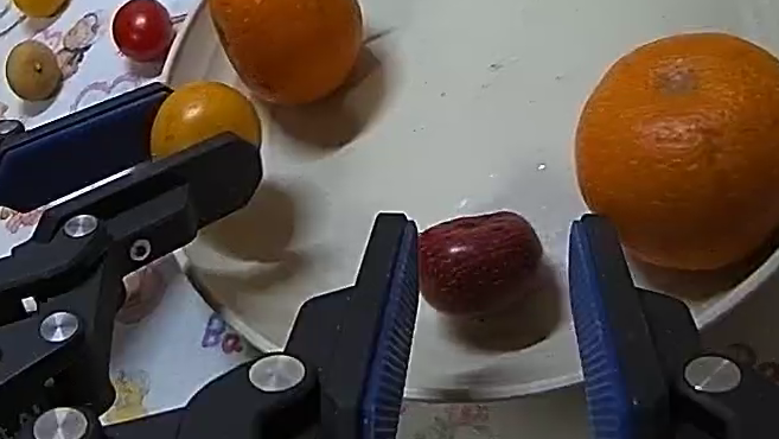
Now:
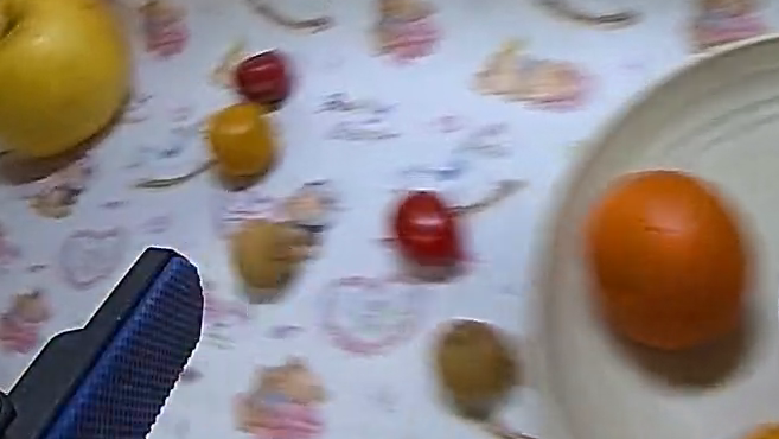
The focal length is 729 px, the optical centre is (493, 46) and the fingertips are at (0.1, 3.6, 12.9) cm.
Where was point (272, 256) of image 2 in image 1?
[30, 70]
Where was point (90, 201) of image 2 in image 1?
out of view
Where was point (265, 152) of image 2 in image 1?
out of view
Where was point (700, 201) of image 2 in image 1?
out of view
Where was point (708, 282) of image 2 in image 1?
[296, 33]
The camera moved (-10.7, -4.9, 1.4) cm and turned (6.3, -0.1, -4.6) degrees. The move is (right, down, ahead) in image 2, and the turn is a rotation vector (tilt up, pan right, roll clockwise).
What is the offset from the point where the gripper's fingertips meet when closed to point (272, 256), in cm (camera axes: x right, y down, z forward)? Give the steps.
Match in image 1: (30, 70)
Lens distortion: too large to triangulate
Estimated depth ≈ 23.1 cm
Right of the camera ≈ -7.5 cm
Down from the camera ≈ 7.1 cm
From the fingertips = (right, down, depth) − fingertips = (-7.5, 7.1, 23.1) − (0.1, 3.6, 12.9) = (-7.6, 3.5, 10.2) cm
Between the fingers? no
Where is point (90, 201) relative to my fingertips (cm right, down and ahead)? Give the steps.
Match in image 1: out of view, so can't triangulate
Estimated depth ≈ 28.7 cm
Right of the camera ≈ -18.1 cm
Down from the camera ≈ 6.9 cm
From the fingertips = (right, down, depth) − fingertips = (-18.1, 6.9, 28.7) − (0.1, 3.6, 12.9) = (-18.2, 3.3, 15.8) cm
Between the fingers? no
